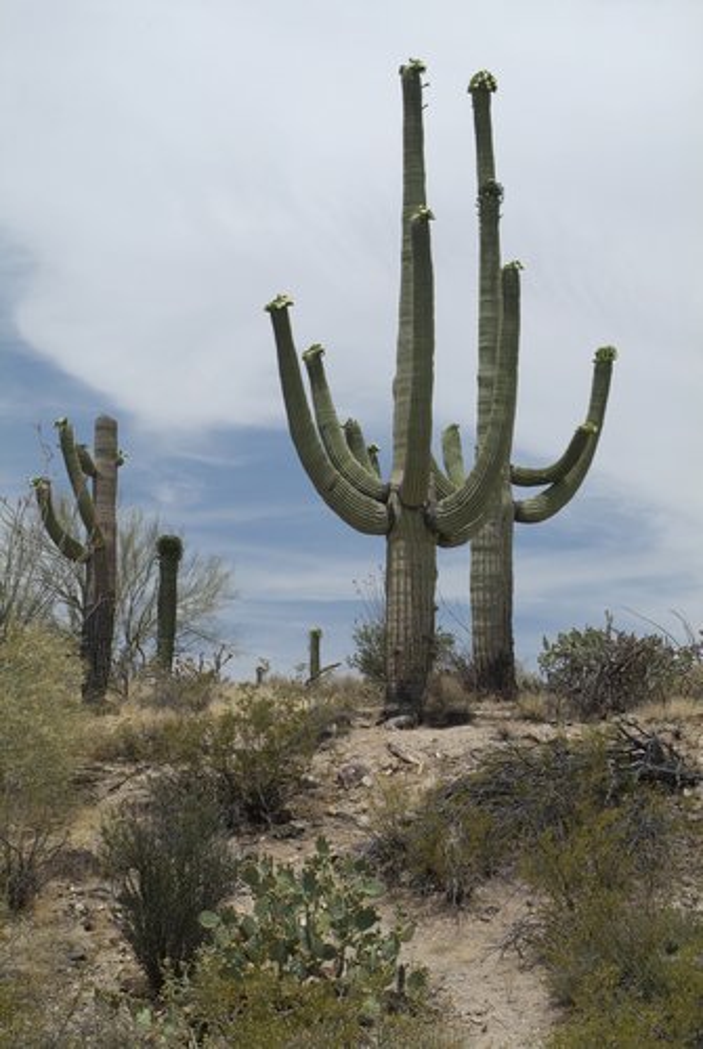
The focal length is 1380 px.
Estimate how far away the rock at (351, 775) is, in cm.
1325.8
